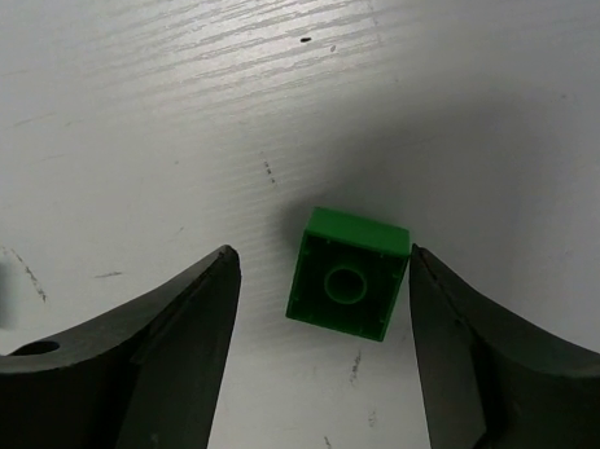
Depth to the small dark green brick, please. In mm, please.
~157mm
Is the width of the small dark green brick above 50mm? (Y/N)
N
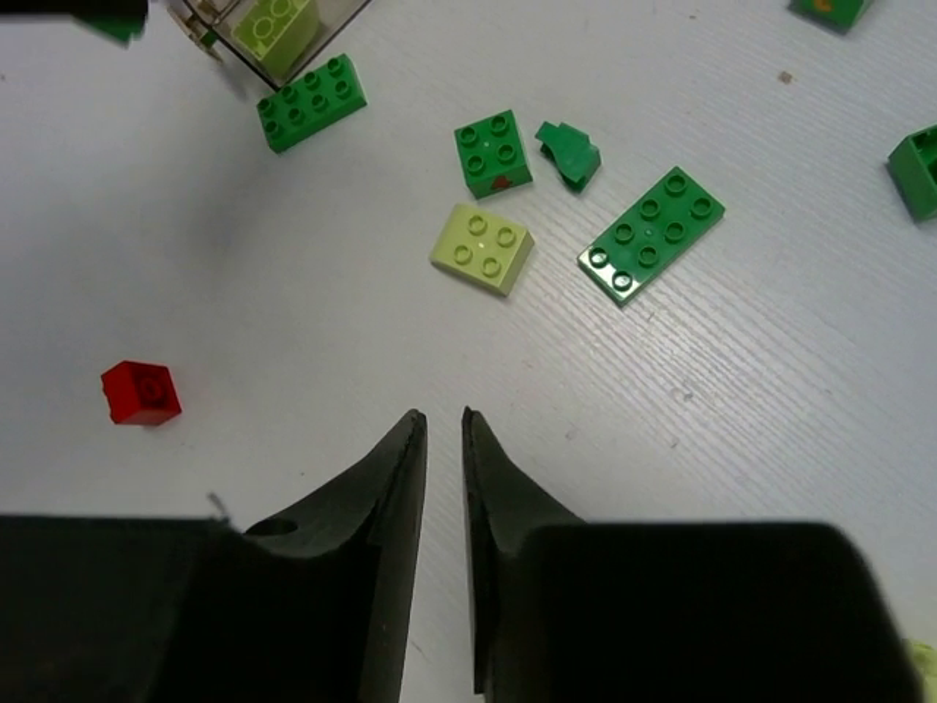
Depth to the pale brick at (482, 246), please. In mm, please.
~279mm
Is the width of the pale brick at (482, 246) above 20mm? (Y/N)
Y
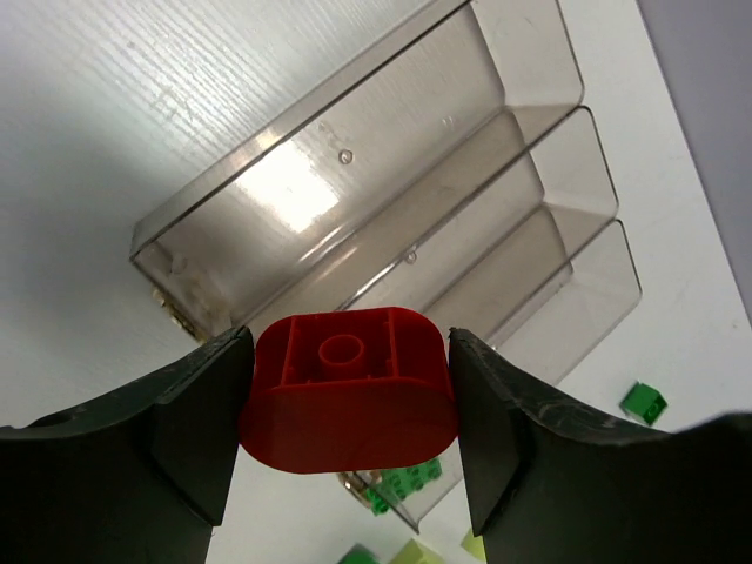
Depth to the rounded red lego, please. In mm, please.
~121mm
Is the width of the rounded red lego above 100mm? (Y/N)
N
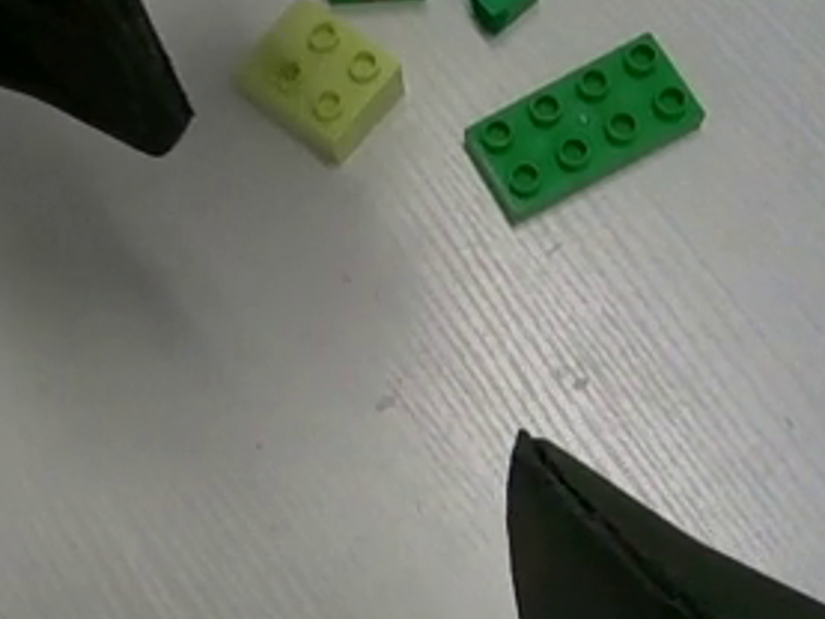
Depth to the pale brick, please. In mm, please.
~352mm
Is the width of the plate above 80mm? (Y/N)
N
